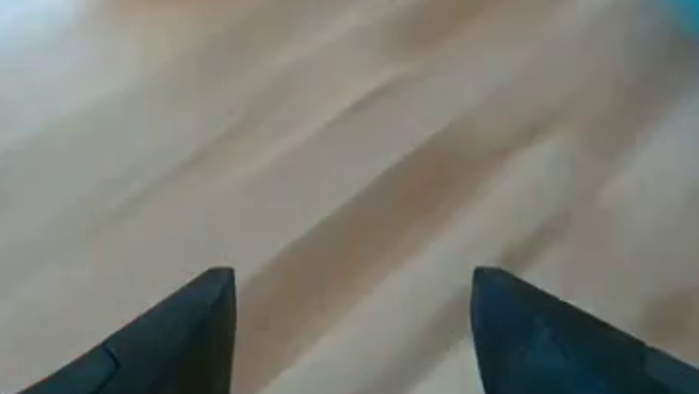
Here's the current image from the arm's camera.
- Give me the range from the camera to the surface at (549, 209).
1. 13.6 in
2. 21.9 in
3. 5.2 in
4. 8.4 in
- 1. 13.6 in
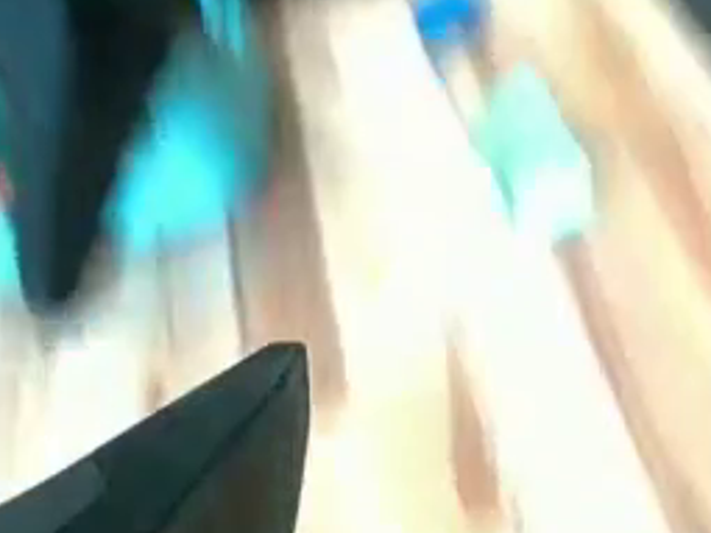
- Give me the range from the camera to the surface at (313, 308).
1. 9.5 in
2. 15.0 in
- 2. 15.0 in
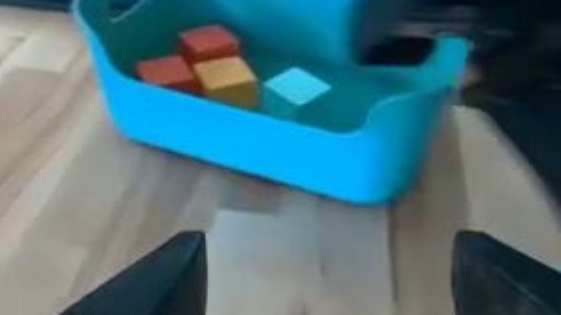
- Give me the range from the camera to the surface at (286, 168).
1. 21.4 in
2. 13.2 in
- 2. 13.2 in
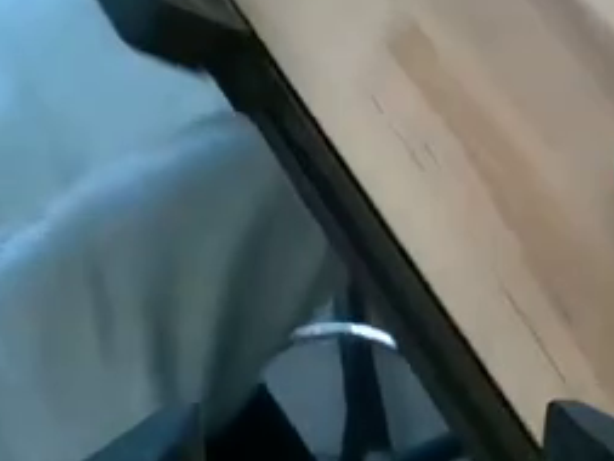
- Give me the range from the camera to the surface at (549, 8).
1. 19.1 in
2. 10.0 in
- 2. 10.0 in
